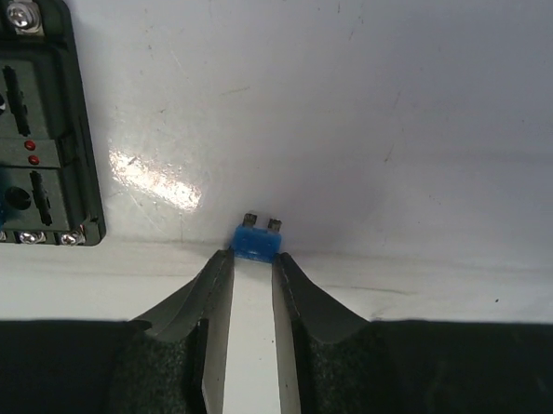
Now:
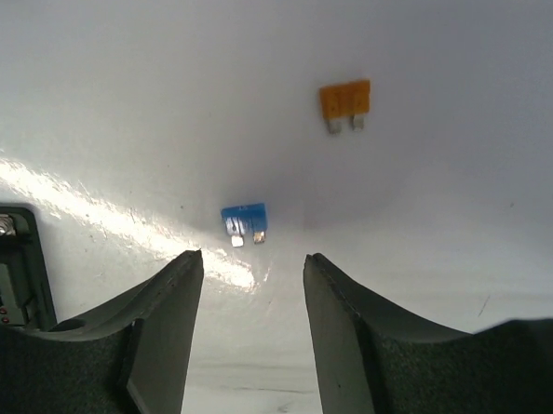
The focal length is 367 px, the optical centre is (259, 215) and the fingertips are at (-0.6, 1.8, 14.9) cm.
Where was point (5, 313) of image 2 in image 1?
[33, 150]
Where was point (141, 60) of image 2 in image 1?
out of view
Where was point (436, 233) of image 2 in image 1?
out of view
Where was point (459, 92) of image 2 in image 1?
out of view
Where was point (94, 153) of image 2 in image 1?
out of view
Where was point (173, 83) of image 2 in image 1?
out of view
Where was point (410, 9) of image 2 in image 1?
out of view
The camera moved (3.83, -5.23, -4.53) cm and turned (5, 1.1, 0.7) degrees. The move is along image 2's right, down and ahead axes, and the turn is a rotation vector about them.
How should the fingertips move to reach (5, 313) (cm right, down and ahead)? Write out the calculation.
Match in image 1: (33, 150)
Lens distortion: small
Corrected for the turn = (33, 150) rotated by (-5, -1.1, -0.7) degrees = (25, 185)
Shift in y = 185 - 313 = -128 px
Pixels from centre = 185 - 215 = -30 px
Depth = (focal length × move down - pixels from centre × move ahead) / shift = (367 × (-5.23) - (-30) × (-4.53)) / (-128) = (-1919.41 - 135.9) / (-128) = -2055.31 / (-128) = 16.1 cm
Right of the camera ≈ -11.3 cm
Down from the camera ≈ 4.4 cm
From the fingertips = (right, down, depth) - fingertips = (-11.3, 4.4, 16.1) - (-0.6, 1.8, 14.9) = (-10.7, 2.6, 1.2) cm
Between the fingers? no
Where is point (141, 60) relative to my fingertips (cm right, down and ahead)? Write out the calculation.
Match in image 1: out of view, so can't triangulate
Depth by eye ≈ 13.9 cm
Right of the camera = (x - centre x) × depth / focal length = (141 - 259) × 13.9 / 367 = -4.5 cm
Down from the camera = (y - centre y) × depth / focal length = (60 - 215) × 13.9 / 367 = -5.9 cm
From the fingertips = (right, down, depth) - fingertips = (-4.5, -5.9, 13.9) - (-0.6, 1.8, 14.9) = (-3.9, -7.7, -1.0) cm
Between the fingers? no
